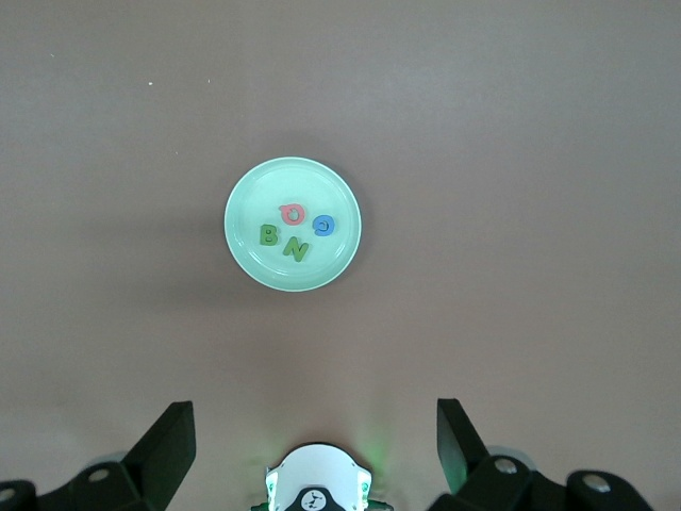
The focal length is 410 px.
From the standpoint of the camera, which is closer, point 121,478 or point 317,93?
point 121,478

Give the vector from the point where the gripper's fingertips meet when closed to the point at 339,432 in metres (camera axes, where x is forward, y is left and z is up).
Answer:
(0.556, -0.005, -0.248)

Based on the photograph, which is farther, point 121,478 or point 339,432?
point 339,432

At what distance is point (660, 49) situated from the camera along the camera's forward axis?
0.558 metres

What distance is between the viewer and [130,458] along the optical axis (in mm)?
115

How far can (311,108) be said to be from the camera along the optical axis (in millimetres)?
579

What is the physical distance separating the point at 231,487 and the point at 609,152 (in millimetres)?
840

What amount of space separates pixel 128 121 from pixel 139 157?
5.0cm

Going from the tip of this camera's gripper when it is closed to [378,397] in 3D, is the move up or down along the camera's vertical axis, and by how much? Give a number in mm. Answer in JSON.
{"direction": "down", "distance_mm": 179}

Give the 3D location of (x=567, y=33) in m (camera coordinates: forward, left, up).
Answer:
(0.553, -0.305, 0.303)

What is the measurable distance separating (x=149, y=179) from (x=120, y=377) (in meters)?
0.341

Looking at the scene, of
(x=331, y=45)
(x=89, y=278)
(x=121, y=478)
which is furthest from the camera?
(x=89, y=278)

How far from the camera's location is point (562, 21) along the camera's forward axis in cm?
54.9

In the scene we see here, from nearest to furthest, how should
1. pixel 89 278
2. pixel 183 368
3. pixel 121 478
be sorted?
pixel 121 478
pixel 89 278
pixel 183 368

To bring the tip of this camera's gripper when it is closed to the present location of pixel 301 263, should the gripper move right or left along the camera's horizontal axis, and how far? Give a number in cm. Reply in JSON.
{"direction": "left", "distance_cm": 5.2}

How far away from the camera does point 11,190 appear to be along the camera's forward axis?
606mm

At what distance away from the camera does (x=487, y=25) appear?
1.806 feet

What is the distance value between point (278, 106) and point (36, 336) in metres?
0.543

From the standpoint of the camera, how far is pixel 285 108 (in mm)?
578

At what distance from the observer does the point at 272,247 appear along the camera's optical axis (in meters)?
0.627

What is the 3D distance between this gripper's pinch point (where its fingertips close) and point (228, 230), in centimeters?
47.4

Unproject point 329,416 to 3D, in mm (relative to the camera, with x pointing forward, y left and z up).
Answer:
(711, 24, -276)

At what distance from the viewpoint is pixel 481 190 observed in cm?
60.9

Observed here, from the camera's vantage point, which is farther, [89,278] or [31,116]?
[89,278]

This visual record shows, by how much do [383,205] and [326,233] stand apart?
3.75 inches

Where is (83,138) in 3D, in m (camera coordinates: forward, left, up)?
(0.587, 0.373, 0.170)

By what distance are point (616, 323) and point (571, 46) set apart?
16.98 inches
